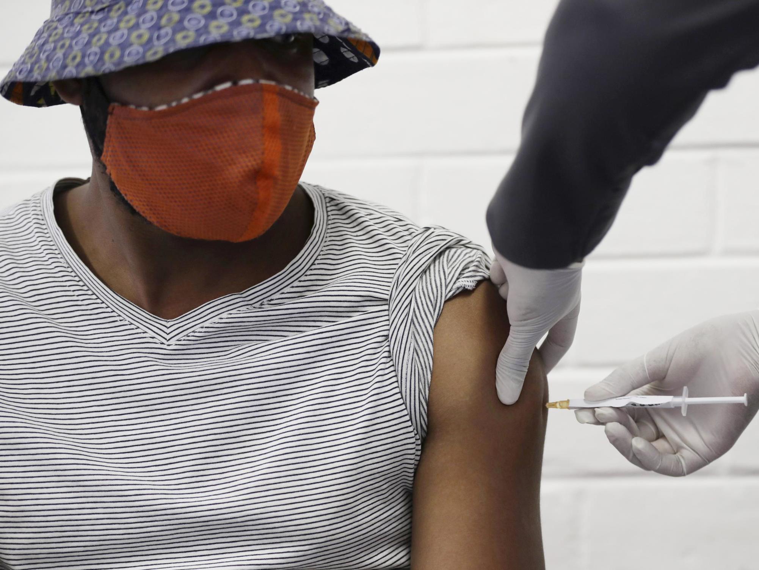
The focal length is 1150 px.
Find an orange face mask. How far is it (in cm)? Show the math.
Location: (212, 159)
Endpoints: (109, 175), (312, 141)
Size in the image = sqrt((312 - 109)^2 + (175 - 141)^2) = 206 px
Actual size ≈ 13.5 cm
Distance from the camera = focal length * actual size / size in the image = 1150 * 13.5 / 206 = 75.4 cm
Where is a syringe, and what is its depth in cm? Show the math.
Location: (649, 401)
Endpoints: (546, 404), (747, 400)
Size in the image = sqrt((747 - 546)^2 + (404 - 400)^2) = 201 px
Actual size ≈ 14.2 cm
Distance from the camera = focal length * actual size / size in the image = 1150 * 14.2 / 201 = 81.2 cm
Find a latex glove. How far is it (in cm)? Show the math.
Location: (534, 318)
Endpoints: (513, 402), (546, 270)
Size in the image = sqrt((546 - 513)^2 + (402 - 270)^2) = 136 px
Actual size ≈ 9.1 cm
Distance from the camera = focal length * actual size / size in the image = 1150 * 9.1 / 136 = 76.9 cm
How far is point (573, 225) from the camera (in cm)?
68.6
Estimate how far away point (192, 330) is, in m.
0.835
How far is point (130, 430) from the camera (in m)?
0.817
